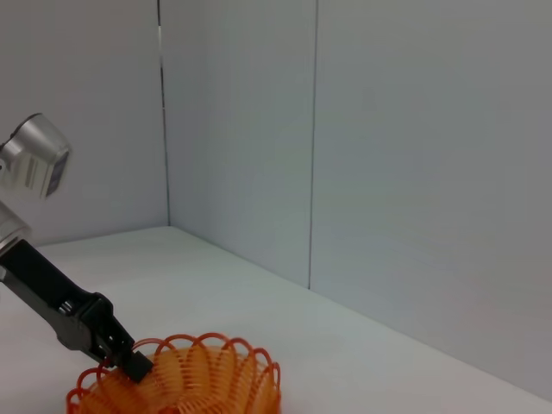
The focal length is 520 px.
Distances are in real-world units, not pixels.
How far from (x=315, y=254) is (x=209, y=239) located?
0.810 ft

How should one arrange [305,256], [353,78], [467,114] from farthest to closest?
1. [305,256]
2. [353,78]
3. [467,114]

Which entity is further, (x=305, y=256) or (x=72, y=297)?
(x=305, y=256)

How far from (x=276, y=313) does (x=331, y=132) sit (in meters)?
0.21

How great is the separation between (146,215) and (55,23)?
0.32 m

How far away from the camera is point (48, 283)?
14.25 inches

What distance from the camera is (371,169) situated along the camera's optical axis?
1.700ft

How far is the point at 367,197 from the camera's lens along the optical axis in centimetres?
52.9

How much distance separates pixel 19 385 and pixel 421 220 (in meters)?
0.37

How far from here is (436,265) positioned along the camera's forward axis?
478 millimetres

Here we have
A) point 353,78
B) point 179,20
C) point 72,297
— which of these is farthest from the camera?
point 179,20

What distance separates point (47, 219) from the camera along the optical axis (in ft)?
2.58

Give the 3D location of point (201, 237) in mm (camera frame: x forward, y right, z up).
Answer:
(826, -127, -46)

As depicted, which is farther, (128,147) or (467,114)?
(128,147)

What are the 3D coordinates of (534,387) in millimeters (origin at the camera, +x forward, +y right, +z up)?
(426, 204, -145)

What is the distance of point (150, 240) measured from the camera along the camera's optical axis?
32.32 inches

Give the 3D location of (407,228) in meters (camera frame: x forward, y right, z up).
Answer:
(0.496, 0.119, -0.020)

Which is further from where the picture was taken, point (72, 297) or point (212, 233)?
point (212, 233)

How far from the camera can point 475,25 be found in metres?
0.41

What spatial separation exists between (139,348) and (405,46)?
0.37 meters

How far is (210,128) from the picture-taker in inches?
29.32

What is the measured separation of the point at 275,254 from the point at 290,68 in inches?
9.22

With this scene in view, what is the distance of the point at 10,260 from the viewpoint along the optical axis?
0.35 m
